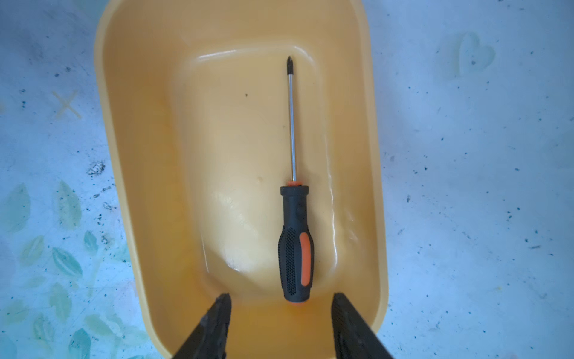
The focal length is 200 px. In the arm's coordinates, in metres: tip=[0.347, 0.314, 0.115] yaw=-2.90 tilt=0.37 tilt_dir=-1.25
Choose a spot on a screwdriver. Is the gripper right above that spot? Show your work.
Screwdriver: pixel (296, 241)
Going straight down, the gripper lands at: (282, 242)
Offset right in the image ≈ 0.011 m
Offset up in the image ≈ 0.001 m
Image right, in the arm's axes = (cos(yaw), sin(yaw)) = (cos(-2.90), sin(-2.90)) = (-0.971, -0.239)
Image up, in the arm's axes = (-sin(yaw), cos(yaw)) = (0.239, -0.971)
Move = offset right · image right + offset up · image up = 0.011 · (-0.971, -0.239) + 0.001 · (0.239, -0.971) = (-0.010, -0.004) m
Goal = tip + move = (0.347, 0.314) + (-0.010, -0.004) = (0.337, 0.310) m
Distance to move = √((-0.010)² + (-0.004)²) = 0.011 m
Lined up (within 0.02 m)? 0.011 < 0.02, so yes
